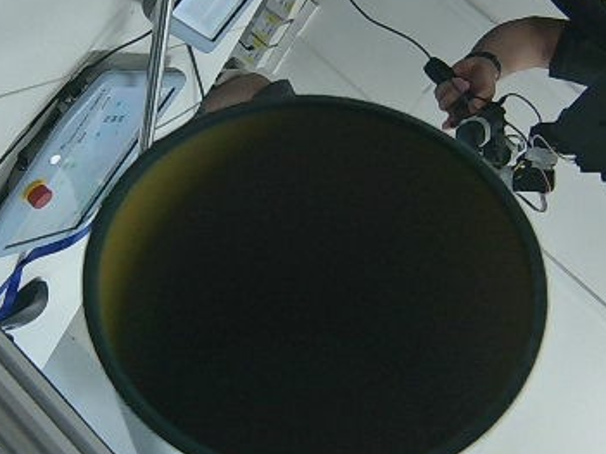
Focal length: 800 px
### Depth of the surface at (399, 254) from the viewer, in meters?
about 0.178 meters

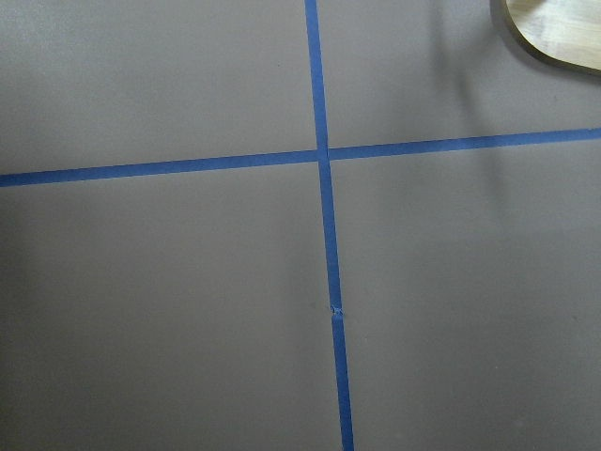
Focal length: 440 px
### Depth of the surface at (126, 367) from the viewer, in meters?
about 0.365 meters

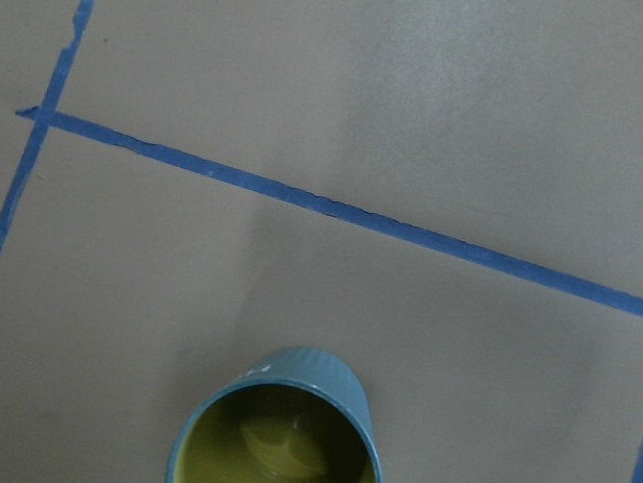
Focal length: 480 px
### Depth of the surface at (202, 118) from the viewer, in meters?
about 0.293 meters

